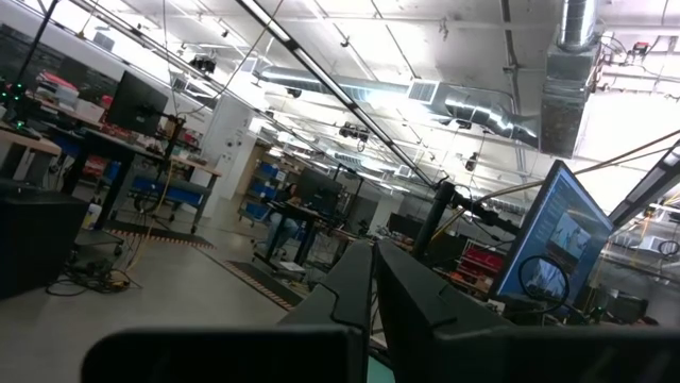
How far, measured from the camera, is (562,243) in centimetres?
108.5

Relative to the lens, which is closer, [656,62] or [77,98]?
[656,62]

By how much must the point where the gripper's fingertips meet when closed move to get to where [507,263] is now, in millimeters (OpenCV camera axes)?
(441, 169, 833)

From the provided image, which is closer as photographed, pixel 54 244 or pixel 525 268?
pixel 525 268

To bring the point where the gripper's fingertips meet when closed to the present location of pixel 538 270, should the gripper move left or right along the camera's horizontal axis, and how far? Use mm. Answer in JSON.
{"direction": "right", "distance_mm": 575}

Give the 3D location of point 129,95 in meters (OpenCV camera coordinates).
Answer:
(-1.629, -0.759, 2.601)

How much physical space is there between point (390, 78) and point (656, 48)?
2650 mm

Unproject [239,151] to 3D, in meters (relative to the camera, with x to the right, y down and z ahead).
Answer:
(-1.754, -0.734, 5.843)

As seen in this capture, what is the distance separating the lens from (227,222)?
5.764m

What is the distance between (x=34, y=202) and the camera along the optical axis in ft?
5.839

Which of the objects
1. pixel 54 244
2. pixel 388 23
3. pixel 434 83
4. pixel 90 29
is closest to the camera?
pixel 54 244

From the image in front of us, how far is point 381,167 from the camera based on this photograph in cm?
591.2

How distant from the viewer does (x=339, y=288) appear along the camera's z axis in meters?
0.072

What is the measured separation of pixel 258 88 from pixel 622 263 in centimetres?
608.9

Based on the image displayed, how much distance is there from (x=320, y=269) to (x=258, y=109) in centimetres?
297.2

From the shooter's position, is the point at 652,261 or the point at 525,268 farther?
the point at 652,261

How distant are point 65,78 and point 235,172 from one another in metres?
2.604

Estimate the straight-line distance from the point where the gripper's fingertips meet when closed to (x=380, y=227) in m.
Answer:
5.550

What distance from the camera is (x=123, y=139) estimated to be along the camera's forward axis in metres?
2.949

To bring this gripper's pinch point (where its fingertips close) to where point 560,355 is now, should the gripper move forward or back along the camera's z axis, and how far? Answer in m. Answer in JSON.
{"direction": "back", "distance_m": 0.074}

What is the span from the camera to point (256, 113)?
19.389ft

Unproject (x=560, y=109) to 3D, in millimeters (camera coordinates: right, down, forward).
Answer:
(2036, -803, 3198)

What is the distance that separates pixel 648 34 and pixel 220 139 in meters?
5.303

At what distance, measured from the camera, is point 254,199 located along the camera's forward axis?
236.20 inches

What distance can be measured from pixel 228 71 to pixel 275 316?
13.918 feet

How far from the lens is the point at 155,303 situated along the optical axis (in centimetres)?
248.3

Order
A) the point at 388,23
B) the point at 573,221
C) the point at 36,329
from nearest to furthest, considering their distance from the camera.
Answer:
the point at 573,221 → the point at 36,329 → the point at 388,23
